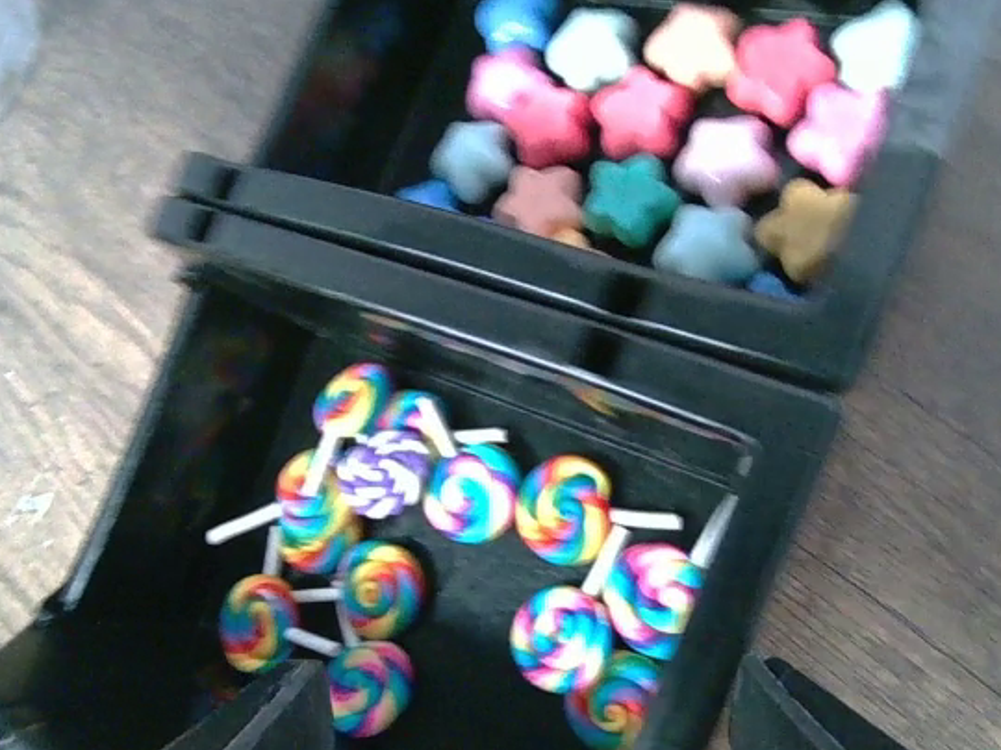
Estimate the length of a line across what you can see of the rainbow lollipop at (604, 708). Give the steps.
Real span ≈ 2.4 cm
Edges: (586, 743), (635, 654)
Span in pixels = √((635 − 586)² + (743 − 654)²) = 102 px
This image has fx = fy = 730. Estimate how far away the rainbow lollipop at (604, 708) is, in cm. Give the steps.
Depth = focal length × real span / span in pixels = 730 × 2.4 / 102 = 17.2 cm
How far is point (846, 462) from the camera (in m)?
0.165
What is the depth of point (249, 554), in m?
0.219
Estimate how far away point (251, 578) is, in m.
0.203
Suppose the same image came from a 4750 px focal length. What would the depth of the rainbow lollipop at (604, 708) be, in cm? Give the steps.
Depth = focal length × real span / span in pixels = 4750 × 2.4 / 102 = 111.8 cm
